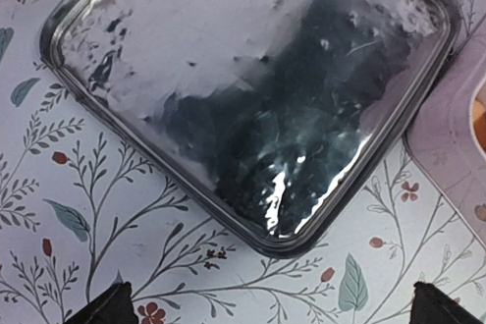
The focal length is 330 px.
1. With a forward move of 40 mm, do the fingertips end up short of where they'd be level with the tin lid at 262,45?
yes
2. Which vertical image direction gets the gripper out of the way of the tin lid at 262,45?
down
